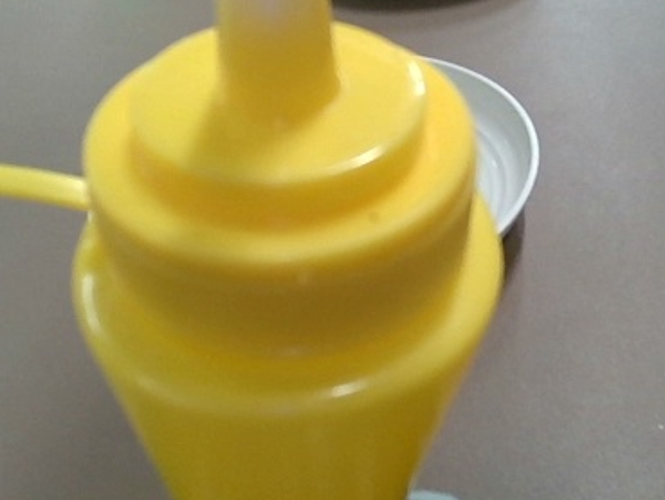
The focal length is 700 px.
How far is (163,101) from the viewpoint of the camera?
0.066 meters

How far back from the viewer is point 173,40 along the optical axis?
490 mm

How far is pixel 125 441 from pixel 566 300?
16.4cm

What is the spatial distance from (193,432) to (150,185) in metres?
0.023

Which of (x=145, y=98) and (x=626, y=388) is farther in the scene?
(x=626, y=388)

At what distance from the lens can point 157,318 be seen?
65 mm

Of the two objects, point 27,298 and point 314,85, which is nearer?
point 314,85

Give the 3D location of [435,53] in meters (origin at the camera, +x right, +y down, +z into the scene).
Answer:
(0.064, -0.122, 0.424)

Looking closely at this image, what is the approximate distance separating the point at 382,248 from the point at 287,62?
1.9 cm

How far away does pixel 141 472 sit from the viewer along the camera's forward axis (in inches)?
9.14

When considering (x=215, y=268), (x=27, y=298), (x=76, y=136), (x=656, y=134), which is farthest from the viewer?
(x=76, y=136)

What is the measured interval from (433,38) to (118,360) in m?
0.409

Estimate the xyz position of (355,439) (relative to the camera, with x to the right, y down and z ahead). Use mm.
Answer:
(2, 19, 72)

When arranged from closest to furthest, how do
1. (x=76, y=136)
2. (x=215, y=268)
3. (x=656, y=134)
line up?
1. (x=215, y=268)
2. (x=656, y=134)
3. (x=76, y=136)

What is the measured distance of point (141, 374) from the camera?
0.215 ft

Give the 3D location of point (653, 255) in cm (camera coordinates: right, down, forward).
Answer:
(12.7, 0.2, 26.8)

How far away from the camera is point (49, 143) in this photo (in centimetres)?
40.3

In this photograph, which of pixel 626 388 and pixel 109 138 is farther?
pixel 626 388

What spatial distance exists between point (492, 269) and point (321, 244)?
0.105 feet

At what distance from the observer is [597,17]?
431 mm

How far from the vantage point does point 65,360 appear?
27.5 cm

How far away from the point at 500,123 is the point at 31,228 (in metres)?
0.231

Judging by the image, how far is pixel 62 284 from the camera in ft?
1.017
